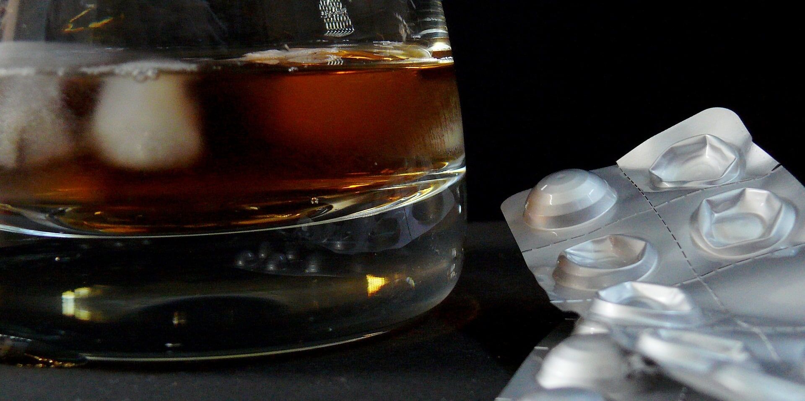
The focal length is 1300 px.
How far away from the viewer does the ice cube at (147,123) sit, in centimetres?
21.1 cm.
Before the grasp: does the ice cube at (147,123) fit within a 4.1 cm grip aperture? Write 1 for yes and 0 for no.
1
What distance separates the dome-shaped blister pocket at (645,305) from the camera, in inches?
7.7 in.
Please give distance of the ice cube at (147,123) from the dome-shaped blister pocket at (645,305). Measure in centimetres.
8.4 cm.
